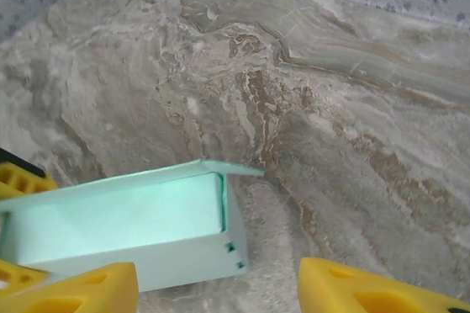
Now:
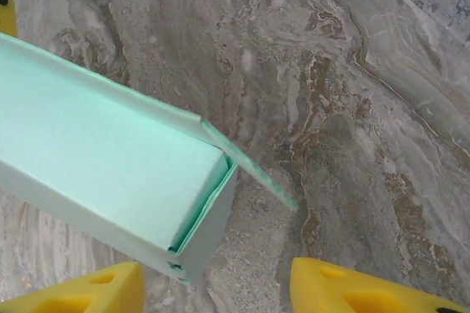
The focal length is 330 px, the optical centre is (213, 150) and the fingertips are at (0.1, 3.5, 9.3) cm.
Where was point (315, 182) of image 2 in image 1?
[294, 177]
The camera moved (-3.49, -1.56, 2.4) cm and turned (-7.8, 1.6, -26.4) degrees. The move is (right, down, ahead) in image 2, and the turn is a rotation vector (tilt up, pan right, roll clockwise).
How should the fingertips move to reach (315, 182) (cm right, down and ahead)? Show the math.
In image 1: (294, 177)
Lens distortion: small
Without the rotation = (294, 177) rotated by (7.8, -1.6, 26.4) degrees = (274, 164)
Shift in x = 274 - 315 = -41 px
Pixels from centre = 274 - 213 = 61 px
Depth = (focal length × move right - pixels from centre × move ahead) / shift = (330 × (-3.49) - 61 × 2.4) / (-41) = (-1151.7 - 146.4) / (-41) = -1298.1 / (-41) = 31.7 cm
Right of the camera = (x - centre x) × depth / focal length = (315 - 213) × 31.7 / 330 = 9.8 cm
Down from the camera = (y - centre y) × depth / focal length = (182 - 150) × 31.7 / 330 = 3.1 cm
From the fingertips = (right, down, depth) - fingertips = (9.8, 3.1, 31.7) - (0.1, 3.5, 9.3) = (9.7, -0.4, 22.4) cm
Between the fingers? no
